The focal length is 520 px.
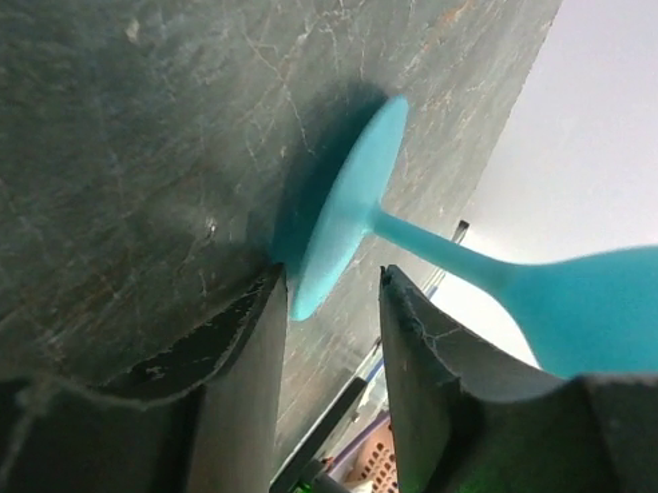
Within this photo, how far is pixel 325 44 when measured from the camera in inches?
4.26

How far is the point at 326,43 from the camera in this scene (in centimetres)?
10.9

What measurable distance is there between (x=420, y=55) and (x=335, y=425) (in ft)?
0.93

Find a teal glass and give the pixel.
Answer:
[578,295]

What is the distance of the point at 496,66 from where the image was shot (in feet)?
0.88

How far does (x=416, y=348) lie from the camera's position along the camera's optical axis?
9.1 centimetres

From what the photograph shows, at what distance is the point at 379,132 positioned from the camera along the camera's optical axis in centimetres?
14.8

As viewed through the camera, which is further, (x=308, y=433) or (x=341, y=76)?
(x=308, y=433)

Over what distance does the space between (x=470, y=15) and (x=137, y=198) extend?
15.0cm

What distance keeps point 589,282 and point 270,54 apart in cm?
10.1

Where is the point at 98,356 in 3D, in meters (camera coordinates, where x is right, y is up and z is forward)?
(-0.042, -0.020, 0.097)

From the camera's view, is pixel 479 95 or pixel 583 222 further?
pixel 583 222

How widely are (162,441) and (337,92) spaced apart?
0.313 feet

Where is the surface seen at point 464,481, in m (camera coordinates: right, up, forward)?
(0.016, -0.028, 0.062)

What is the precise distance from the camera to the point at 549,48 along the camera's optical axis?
40.1 centimetres

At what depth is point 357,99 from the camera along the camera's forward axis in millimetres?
137

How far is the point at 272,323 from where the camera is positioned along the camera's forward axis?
119 millimetres

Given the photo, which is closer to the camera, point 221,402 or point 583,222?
point 221,402
